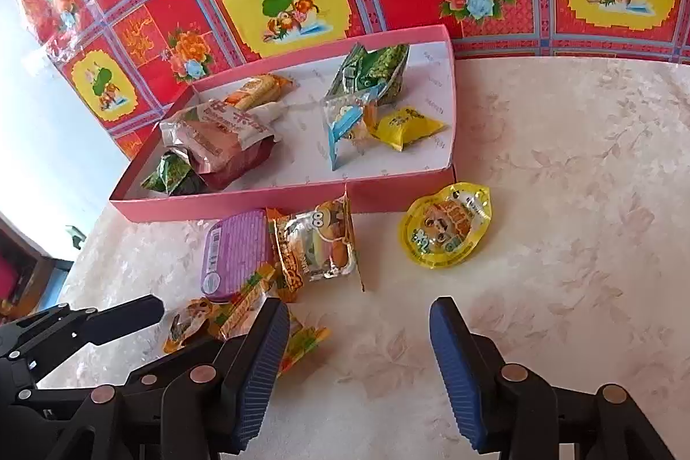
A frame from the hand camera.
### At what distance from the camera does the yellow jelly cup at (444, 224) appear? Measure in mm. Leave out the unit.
163

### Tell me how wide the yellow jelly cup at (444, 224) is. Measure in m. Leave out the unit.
0.047

